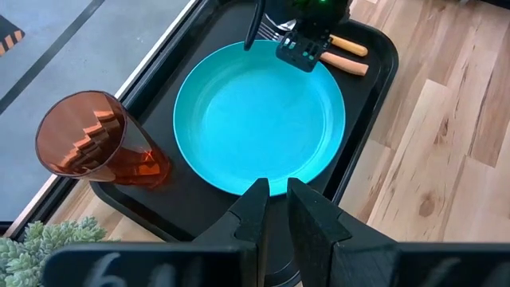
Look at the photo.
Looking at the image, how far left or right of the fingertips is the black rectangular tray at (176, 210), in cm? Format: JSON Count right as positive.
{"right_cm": -12.7}
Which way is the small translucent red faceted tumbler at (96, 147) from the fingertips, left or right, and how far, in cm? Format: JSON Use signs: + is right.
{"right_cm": -20.0}
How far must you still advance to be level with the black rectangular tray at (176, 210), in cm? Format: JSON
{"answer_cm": 22.1}
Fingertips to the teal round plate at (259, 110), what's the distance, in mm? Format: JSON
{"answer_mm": 316}
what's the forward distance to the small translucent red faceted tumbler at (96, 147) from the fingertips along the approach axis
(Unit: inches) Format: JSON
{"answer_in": 7.3}
